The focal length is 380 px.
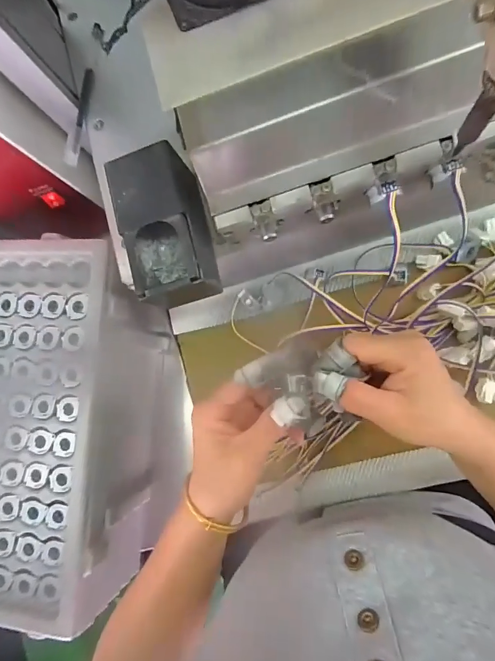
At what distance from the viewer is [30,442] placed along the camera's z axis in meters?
0.398

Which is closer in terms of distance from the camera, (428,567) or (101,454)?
(428,567)

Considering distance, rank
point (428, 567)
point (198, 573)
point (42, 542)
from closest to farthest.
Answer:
point (428, 567) → point (198, 573) → point (42, 542)

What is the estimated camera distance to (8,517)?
15.59 inches

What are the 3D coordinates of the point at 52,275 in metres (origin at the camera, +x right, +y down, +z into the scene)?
(-0.225, -0.064, 0.434)

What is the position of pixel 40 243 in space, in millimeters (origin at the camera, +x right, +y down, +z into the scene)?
(-228, -96, 415)

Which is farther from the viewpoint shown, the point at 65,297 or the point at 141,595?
the point at 65,297

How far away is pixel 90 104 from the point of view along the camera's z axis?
1.228ft

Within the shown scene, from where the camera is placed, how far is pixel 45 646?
2.702 feet

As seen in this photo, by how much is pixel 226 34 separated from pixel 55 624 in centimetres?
52.2

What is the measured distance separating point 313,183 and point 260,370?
0.450ft

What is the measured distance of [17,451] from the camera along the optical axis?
39.8 cm

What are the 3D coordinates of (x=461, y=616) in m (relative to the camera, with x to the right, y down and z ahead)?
(0.112, 0.150, 0.198)

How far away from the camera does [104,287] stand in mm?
388

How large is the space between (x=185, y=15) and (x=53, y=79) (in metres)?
0.165

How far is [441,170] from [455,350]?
186 mm

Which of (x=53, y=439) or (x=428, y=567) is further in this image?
(x=53, y=439)

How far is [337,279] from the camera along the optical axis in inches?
16.94

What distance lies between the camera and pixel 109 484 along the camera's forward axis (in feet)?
1.320

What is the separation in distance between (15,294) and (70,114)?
0.199 meters

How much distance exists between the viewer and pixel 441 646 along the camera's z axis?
0.620 feet

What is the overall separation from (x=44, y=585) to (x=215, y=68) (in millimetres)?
494

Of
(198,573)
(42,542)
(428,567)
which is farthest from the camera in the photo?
(42,542)
